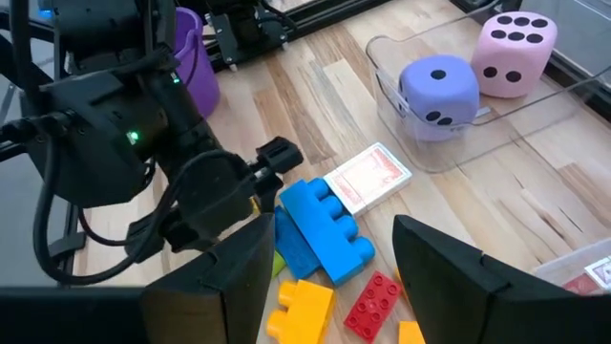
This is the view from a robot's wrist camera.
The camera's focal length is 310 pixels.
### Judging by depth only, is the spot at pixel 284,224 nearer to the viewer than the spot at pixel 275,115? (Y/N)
Y

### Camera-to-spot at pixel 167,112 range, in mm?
Approximately 247 millimetres

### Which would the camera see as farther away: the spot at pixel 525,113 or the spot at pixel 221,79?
The spot at pixel 221,79

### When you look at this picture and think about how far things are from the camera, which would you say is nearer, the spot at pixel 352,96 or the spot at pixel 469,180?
The spot at pixel 469,180

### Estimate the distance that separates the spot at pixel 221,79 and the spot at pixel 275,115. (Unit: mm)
Approximately 160 millimetres

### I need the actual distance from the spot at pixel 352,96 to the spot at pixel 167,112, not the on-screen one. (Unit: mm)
Approximately 315 millimetres

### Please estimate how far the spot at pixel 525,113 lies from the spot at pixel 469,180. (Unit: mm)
Approximately 98 millimetres

